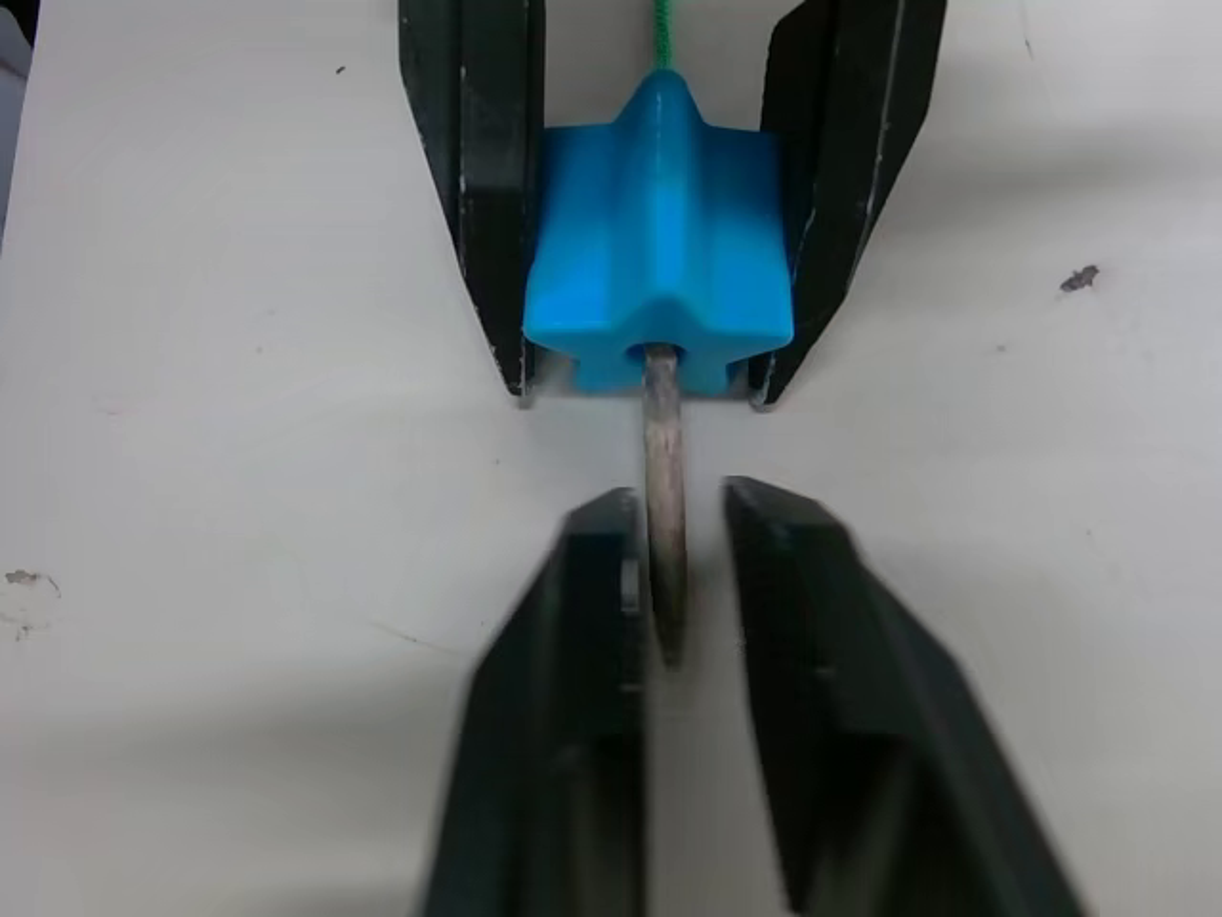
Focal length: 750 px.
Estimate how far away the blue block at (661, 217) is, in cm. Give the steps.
Physical size ≈ 3.2 cm
Endpoints: (658, 341), (666, 72)
Apparent size = √((666 − 658)² + (341 − 72)²) = 269 px
Distance = focal length × physical size / apparent size = 750 × 3.2 / 269 = 8.9 cm
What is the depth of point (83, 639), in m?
0.097
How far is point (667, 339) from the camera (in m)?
0.090
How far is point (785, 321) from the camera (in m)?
0.088
